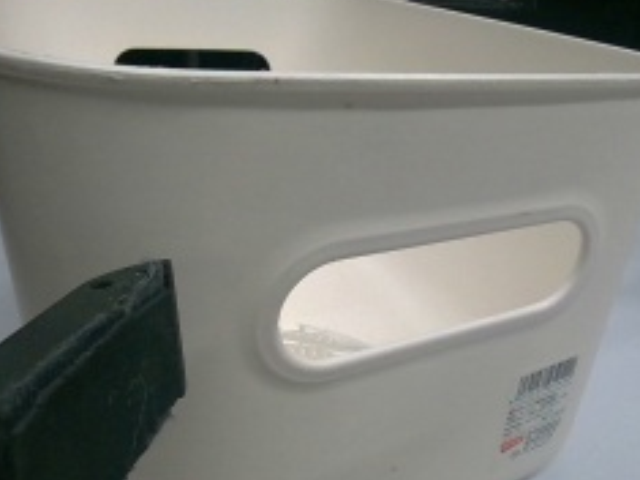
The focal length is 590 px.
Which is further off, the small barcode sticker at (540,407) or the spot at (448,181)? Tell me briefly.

The small barcode sticker at (540,407) is farther.

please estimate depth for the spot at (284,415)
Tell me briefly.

138 mm, roughly.

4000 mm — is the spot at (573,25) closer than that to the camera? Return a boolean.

True

